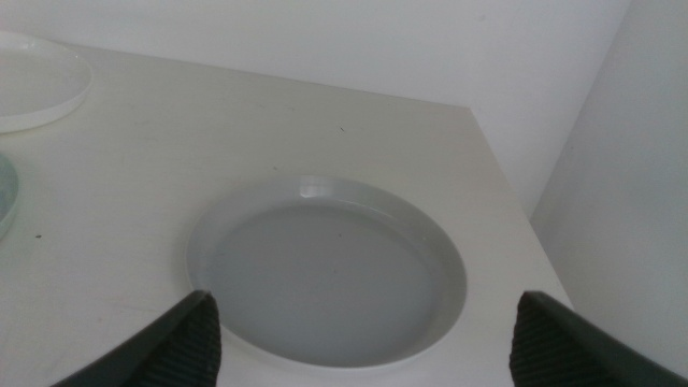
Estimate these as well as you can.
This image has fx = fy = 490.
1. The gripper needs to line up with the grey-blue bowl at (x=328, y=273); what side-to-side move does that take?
Left: 18 mm
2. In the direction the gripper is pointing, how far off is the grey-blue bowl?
Approximately 197 mm
